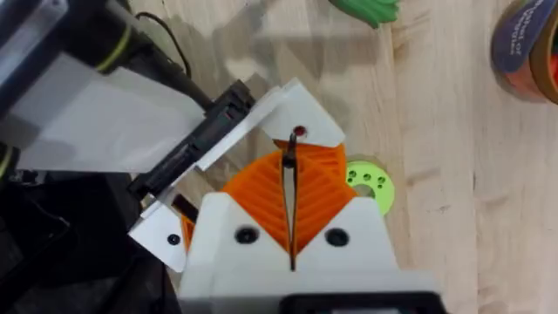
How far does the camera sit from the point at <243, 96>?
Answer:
about 21.8 centimeters
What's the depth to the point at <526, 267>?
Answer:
about 48.0 centimeters
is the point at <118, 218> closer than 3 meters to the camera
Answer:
yes
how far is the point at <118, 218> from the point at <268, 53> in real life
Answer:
about 123.0 centimeters
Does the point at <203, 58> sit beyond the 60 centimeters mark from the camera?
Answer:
no
